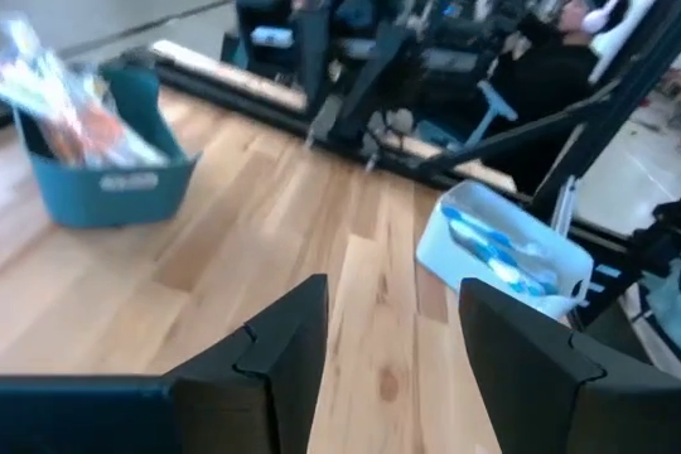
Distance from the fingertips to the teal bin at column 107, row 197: 359 millimeters.
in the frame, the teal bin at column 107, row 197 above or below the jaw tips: Above.
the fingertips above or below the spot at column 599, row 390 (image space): Above.
